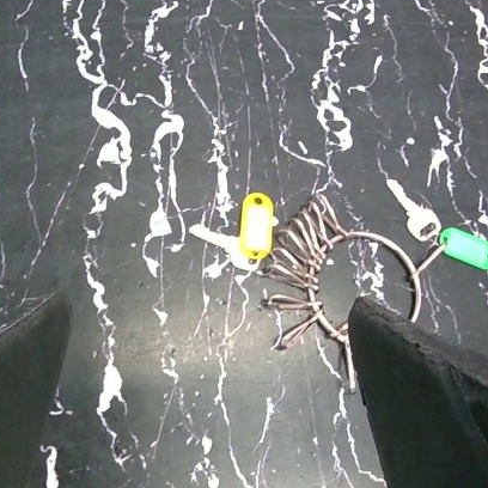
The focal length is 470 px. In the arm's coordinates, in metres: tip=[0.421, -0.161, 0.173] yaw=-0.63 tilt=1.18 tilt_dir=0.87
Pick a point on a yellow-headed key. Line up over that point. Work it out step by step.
Yellow-headed key: at (257, 223)
Going straight down, the gripper lands at: (167, 345)
Gap right in the picture ≈ 0.059 m
Gap up in the picture ≈ 0.084 m
Picture right, in the arm's axes = (cos(yaw), sin(yaw)) = (cos(-0.63), sin(-0.63)) = (0.808, -0.589)
Picture up, in the arm's axes = (-sin(yaw), cos(yaw)) = (0.589, 0.808)
Move = gap right × picture right + gap up × picture up = 0.059 × (0.808, -0.589) + 0.084 × (0.589, 0.808) = (0.097, 0.033) m
Target = tip + move = (0.421, -0.161) + (0.097, 0.033) = (0.518, -0.128) m
Length of the move = √(0.097² + 0.033²) = 0.102 m
Lined up before moving (within 0.02 m)? 0.102 ≥ 0.02, so no
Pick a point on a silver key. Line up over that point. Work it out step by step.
Silver key: at (230, 243)
Going straight down, the gripper lands at: (167, 345)
Gap right in the picture ≈ 0.040 m
Gap up in the picture ≈ 0.069 m
Picture right, in the arm's axes = (cos(yaw), sin(yaw)) = (cos(-0.63), sin(-0.63)) = (0.808, -0.589)
Picture up, in the arm's axes = (-sin(yaw), cos(yaw)) = (0.589, 0.808)
Move = gap right × picture right + gap up × picture up = 0.040 × (0.808, -0.589) + 0.069 × (0.589, 0.808) = (0.073, 0.032) m
Target = tip + move = (0.421, -0.161) + (0.073, 0.032) = (0.494, -0.129) m
Length of the move = √(0.073² + 0.032²) = 0.080 m
Lined up before moving (within 0.02 m)? 0.080 ≥ 0.02, so no
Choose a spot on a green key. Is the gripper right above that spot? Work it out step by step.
Green key: at (464, 246)
Going straight down, the gripper lands at: (167, 345)
Gap right in the picture ≈ 0.216 m
Gap up in the picture ≈ 0.076 m
Picture right, in the arm's axes = (cos(yaw), sin(yaw)) = (cos(-0.63), sin(-0.63)) = (0.808, -0.589)
Picture up, in the arm's axes = (-sin(yaw), cos(yaw)) = (0.589, 0.808)
Move = gap right × picture right + gap up × picture up = 0.216 × (0.808, -0.589) + 0.076 × (0.589, 0.808) = (0.219, -0.066) m
Target = tip + move = (0.421, -0.161) + (0.219, -0.066) = (0.640, -0.227) m
Length of the move = √(0.219² + (-0.066)²) = 0.229 m
Lined up (within 0.02 m)? 0.229 ≥ 0.02, so no
